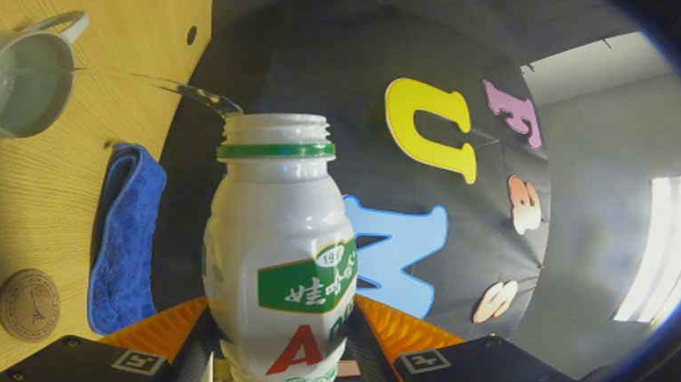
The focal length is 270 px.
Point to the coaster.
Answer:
(28, 303)

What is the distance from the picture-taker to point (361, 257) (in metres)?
0.573

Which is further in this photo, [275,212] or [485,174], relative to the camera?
[485,174]

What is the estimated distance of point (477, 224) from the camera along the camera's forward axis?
0.664m

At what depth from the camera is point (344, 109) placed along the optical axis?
55.2 centimetres

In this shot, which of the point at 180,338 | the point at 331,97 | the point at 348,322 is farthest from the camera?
the point at 331,97

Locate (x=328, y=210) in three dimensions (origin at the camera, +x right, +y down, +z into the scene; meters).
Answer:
(-0.004, 0.008, 0.096)

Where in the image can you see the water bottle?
(280, 259)

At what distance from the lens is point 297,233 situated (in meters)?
0.087

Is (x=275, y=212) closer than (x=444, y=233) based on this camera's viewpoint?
Yes

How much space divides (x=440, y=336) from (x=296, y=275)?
0.073m

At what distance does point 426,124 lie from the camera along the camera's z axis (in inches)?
23.73

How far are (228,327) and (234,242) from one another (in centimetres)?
4.6

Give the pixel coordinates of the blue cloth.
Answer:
[124,241]

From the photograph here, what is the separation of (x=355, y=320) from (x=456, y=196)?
596 mm

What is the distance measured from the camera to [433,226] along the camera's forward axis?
622mm

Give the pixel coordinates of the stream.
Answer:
(137, 80)

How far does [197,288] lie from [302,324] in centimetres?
46.6

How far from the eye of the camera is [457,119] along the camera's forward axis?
2.038ft

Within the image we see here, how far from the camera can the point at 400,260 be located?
23.66 inches

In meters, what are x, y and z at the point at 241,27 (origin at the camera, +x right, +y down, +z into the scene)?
(-0.196, -0.462, 0.504)
